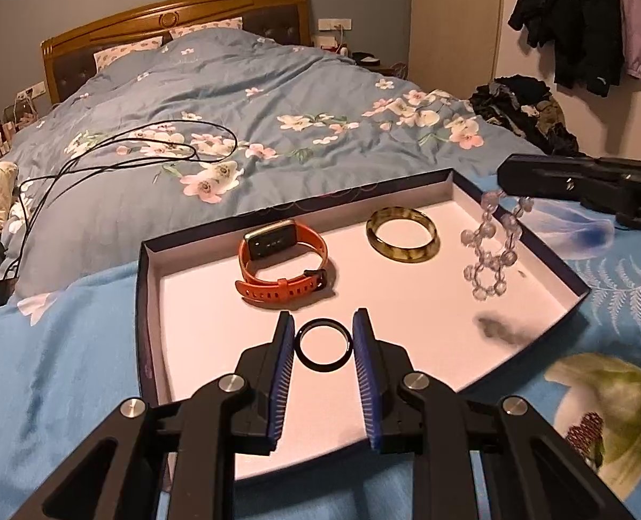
### Compute the depth of pixel (328,111) in camera coordinates. In centimeters, please.
84.9 cm.

### Pixel (579,107) — depth, in centimeters?
110.9 cm.

### Tell me the distance from the viewpoint to pixel (569,220). In centimeters, please.
29.7 cm.

